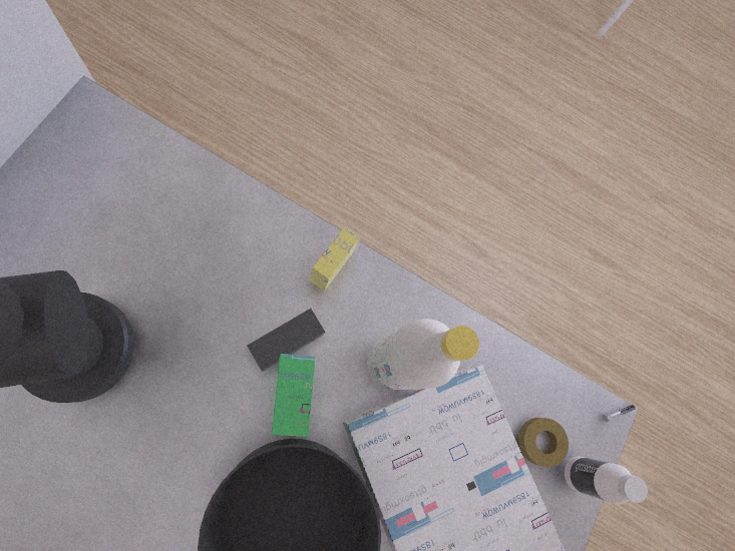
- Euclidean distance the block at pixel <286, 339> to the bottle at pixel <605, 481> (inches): 18
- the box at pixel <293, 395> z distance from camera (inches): 21
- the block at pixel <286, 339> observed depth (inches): 27
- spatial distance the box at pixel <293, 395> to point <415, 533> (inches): 10
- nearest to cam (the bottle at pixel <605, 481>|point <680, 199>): bottle at pixel <605, 481>
